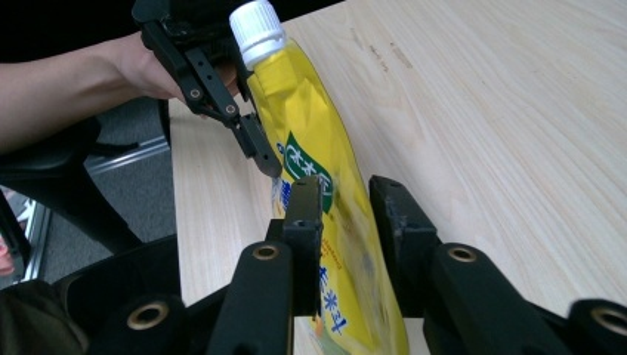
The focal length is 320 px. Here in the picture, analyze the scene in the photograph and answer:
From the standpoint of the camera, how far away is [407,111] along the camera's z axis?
0.334m

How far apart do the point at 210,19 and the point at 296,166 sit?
13.5 centimetres

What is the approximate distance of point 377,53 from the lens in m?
0.384

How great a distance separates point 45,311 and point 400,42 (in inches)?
20.00

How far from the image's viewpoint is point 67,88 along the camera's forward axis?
29.4 centimetres

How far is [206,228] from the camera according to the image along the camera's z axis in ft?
1.002

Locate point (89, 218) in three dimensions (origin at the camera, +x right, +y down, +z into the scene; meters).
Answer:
(-0.331, 0.061, 0.473)

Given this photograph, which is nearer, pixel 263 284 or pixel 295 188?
pixel 263 284

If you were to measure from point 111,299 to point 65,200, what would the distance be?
6.06 inches

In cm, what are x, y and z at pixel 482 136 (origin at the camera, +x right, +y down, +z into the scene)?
(16.1, -3.8, 30.3)

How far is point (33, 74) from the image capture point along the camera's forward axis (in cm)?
29.1

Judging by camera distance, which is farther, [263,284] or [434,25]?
[434,25]

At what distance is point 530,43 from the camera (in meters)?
0.350

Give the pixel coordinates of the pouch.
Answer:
(326, 185)

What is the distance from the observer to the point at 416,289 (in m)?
0.078

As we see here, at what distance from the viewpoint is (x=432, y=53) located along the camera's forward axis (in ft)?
1.211

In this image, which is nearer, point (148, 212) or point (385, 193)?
point (385, 193)

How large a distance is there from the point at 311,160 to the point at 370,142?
212 millimetres
